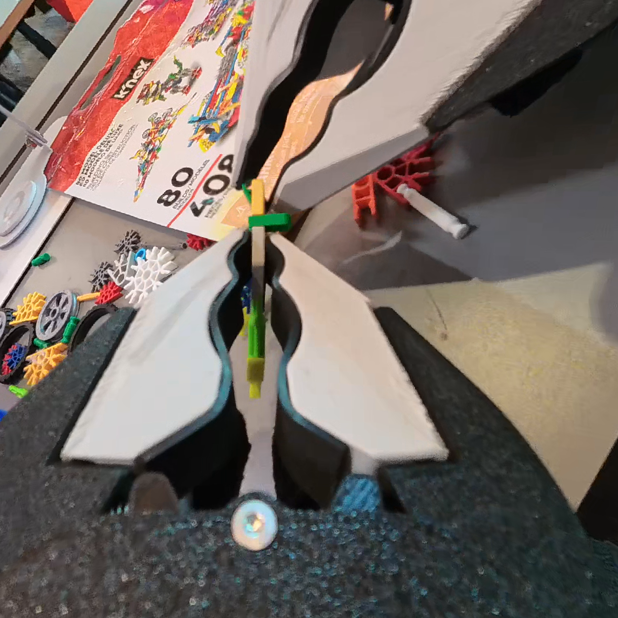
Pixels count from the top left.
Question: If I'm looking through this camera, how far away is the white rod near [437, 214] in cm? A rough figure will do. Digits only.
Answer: 15

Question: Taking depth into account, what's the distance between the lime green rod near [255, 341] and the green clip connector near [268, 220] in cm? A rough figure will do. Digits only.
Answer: 4

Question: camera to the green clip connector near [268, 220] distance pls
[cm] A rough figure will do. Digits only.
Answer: 12

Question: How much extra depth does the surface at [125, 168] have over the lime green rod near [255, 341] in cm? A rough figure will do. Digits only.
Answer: 15

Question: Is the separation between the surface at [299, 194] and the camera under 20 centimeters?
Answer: Yes

